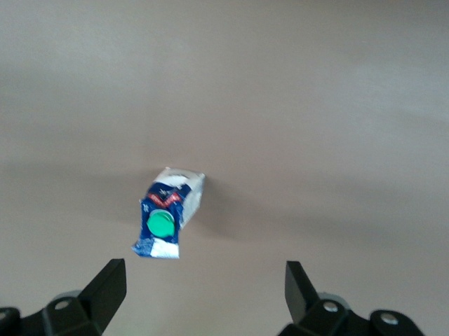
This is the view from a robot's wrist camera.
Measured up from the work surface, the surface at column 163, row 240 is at 19 cm.
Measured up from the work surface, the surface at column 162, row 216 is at 19 cm.
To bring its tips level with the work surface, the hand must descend 36 cm.
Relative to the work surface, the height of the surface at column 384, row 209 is 0 cm.
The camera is 51 cm above the work surface.
